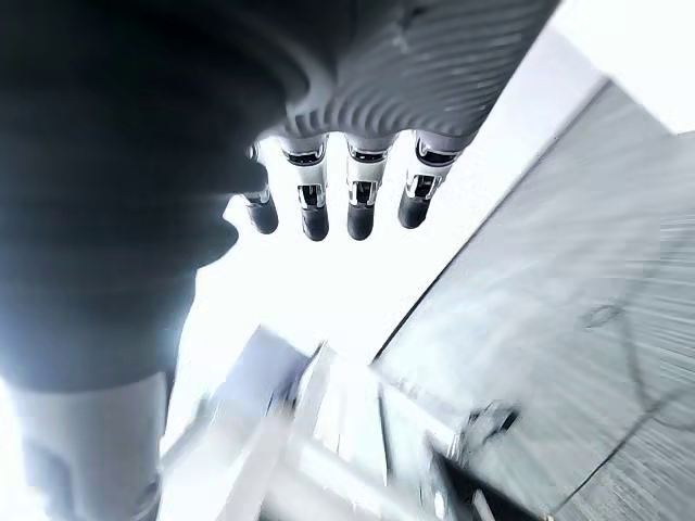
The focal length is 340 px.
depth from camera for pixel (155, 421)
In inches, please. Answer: The camera is 2.6 inches from pixel (155, 421).
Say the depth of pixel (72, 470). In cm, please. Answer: Roughly 5.6 centimetres from the viewpoint.
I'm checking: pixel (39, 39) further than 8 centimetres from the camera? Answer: no
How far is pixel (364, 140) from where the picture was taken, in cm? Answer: About 11.1 centimetres from the camera.
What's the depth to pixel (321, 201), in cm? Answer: Estimated at 17.2 centimetres.
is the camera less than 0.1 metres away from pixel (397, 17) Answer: yes
